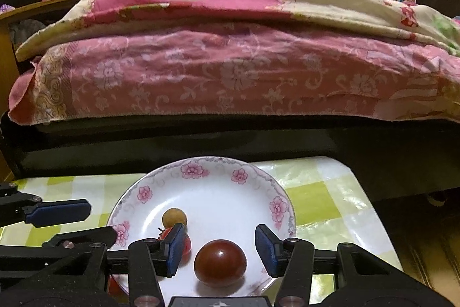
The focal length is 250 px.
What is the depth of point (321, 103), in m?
0.279
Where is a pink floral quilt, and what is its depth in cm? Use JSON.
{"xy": [237, 73], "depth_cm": 26.4}
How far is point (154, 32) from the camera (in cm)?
27.3
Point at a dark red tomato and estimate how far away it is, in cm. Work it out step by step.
Position in the image: (220, 262)
Endpoints: (193, 268), (246, 258)
Size in pixels = sqrt((246 - 193)**2 + (268 - 258)**2) = 54 px
True size ~ 4.2 cm
Depth = focal length * true size / size in pixels = 250 * 4.2 / 54 = 19.4 cm
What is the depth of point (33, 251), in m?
0.098
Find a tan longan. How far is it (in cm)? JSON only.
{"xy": [174, 217], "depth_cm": 23.3}
